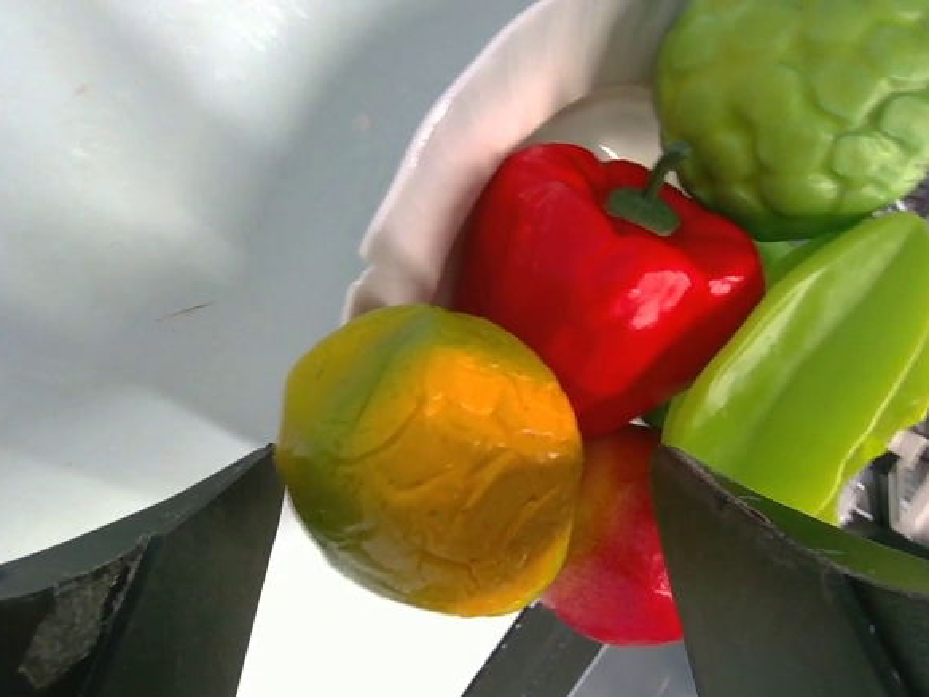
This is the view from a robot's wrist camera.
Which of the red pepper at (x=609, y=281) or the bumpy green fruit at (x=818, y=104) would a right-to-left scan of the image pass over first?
the bumpy green fruit
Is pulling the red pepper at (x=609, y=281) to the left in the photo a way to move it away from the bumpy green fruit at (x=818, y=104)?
yes
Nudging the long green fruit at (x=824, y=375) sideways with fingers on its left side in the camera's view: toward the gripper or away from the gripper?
away from the gripper
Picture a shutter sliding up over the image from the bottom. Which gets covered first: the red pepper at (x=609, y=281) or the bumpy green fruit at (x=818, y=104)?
the red pepper
